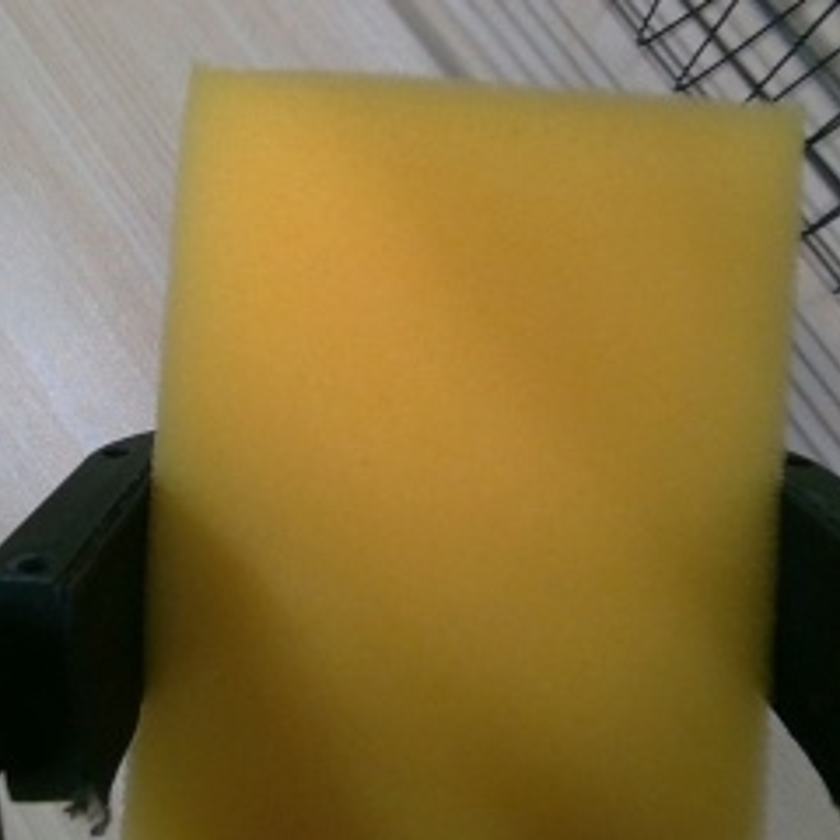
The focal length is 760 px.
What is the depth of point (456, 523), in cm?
8.0
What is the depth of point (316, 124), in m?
0.079
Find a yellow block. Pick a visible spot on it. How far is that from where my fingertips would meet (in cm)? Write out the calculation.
Where the fingertips would meet: pixel (426, 463), depth: about 11.2 cm
Yellow block: pixel (467, 428), depth: about 7.9 cm
Ahead = object depth - fingertip depth = 7.9 - 11.2 = -3.3 cm
Right of the fingertips: about 0.2 cm
Down from the fingertips: about -0.6 cm
Straight-line distance = sqrt(ahead^2 + right^2 + down^2) = sqrt((-3.3)^2 + 0.2^2 + (-0.6)^2) = 3.4 cm
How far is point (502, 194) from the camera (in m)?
0.079
